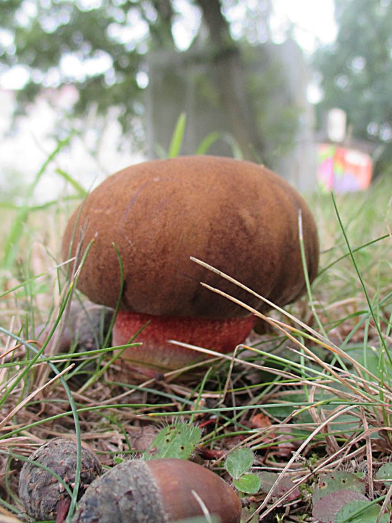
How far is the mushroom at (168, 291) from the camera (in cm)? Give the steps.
Endpoints: (111, 338), (311, 214)
True span: about 6.4 cm
Span in the image = sqrt((311 - 111)^2 + (338 - 214)^2) = 235 px
Focal length: about 530 px
Depth = focal length * true span / span in the image = 530 * 6.4 / 235 = 14.4 cm
